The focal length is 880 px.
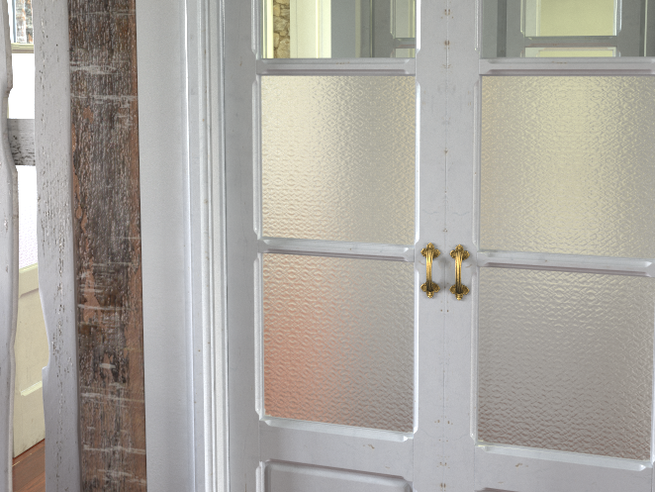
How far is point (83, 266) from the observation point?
215 cm

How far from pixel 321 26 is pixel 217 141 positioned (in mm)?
356

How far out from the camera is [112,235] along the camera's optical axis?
2.11 m

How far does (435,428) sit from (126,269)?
2.65 feet

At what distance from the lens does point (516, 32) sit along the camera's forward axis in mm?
1784

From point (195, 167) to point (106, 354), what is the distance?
533 millimetres

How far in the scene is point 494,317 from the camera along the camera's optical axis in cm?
192

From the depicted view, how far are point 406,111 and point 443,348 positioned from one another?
0.53 m

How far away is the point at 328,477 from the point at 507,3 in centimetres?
115

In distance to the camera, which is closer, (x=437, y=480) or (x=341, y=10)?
(x=341, y=10)

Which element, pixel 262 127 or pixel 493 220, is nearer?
pixel 493 220

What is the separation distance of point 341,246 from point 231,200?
0.28m

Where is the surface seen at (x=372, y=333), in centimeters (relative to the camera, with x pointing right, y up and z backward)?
(10, -19, -202)

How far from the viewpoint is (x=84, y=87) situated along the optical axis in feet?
6.76

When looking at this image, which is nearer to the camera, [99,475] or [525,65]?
[525,65]

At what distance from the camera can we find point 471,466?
1988 mm

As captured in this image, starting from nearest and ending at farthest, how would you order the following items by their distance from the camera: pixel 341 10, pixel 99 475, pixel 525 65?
pixel 525 65 → pixel 341 10 → pixel 99 475

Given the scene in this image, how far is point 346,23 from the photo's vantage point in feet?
6.21

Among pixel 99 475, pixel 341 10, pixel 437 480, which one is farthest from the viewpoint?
pixel 99 475

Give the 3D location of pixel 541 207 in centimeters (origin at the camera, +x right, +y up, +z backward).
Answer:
(45, 8, -184)

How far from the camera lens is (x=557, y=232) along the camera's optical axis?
1841mm

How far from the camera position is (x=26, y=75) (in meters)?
3.44

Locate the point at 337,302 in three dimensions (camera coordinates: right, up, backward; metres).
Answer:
(0.02, -0.13, -2.03)
